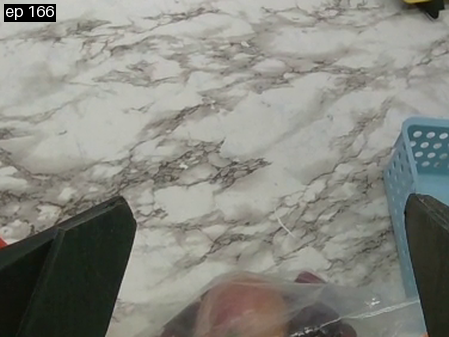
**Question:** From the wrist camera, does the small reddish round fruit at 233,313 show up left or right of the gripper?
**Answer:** Left

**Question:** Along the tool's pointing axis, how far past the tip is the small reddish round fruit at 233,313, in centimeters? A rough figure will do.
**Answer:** Around 2cm

